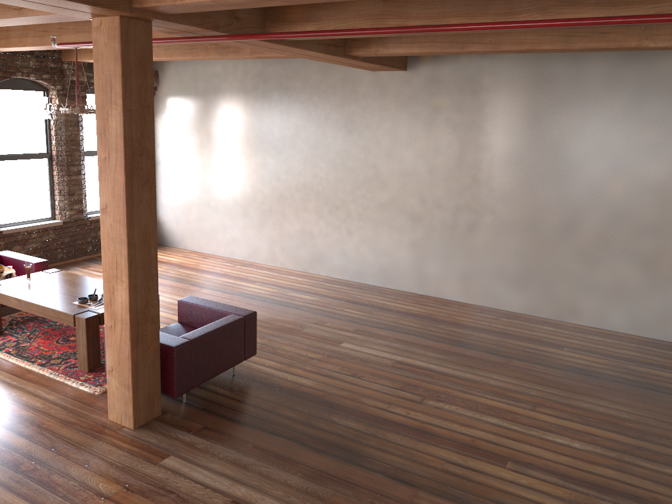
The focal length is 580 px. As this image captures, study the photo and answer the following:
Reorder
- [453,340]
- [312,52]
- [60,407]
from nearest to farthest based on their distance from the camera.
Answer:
[60,407]
[312,52]
[453,340]

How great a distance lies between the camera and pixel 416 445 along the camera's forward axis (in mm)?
4444

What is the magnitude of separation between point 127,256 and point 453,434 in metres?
2.87

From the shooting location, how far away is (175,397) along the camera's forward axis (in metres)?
4.73

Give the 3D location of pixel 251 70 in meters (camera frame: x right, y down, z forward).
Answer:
(-1.33, -2.44, 9.17)

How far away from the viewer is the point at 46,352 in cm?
586

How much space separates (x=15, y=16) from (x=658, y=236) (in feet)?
22.3

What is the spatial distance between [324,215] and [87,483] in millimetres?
5553

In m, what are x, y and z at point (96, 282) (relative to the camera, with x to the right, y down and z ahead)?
(-2.65, 0.64, 6.45)

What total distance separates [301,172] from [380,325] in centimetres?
302

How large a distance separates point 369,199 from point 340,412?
4077 mm

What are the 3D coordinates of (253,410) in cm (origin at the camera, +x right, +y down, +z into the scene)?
(-69, 156, 489)

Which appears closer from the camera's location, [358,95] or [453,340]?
[453,340]

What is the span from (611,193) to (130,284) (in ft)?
17.9

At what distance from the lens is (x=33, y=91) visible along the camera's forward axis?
8667 mm

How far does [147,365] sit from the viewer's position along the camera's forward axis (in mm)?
4568

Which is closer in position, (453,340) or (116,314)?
(116,314)

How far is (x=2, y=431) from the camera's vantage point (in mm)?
4449

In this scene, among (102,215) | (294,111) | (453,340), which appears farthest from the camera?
(294,111)

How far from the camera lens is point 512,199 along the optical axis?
24.4 feet

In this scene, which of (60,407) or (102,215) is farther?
(60,407)

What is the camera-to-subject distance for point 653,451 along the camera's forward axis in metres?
4.48

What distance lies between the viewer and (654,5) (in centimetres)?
365
